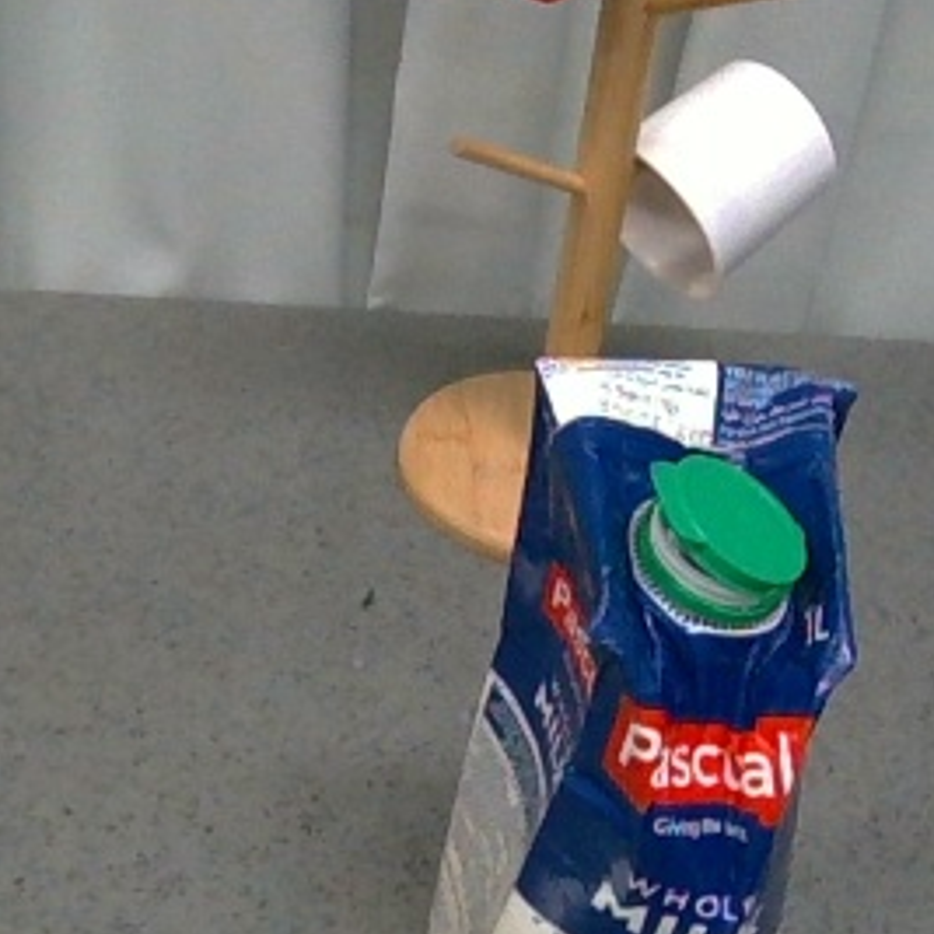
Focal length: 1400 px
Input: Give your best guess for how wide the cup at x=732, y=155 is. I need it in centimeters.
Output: 6.1 cm
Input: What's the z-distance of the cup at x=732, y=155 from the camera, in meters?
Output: 0.510 m
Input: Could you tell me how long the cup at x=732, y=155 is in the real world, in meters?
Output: 0.087 m
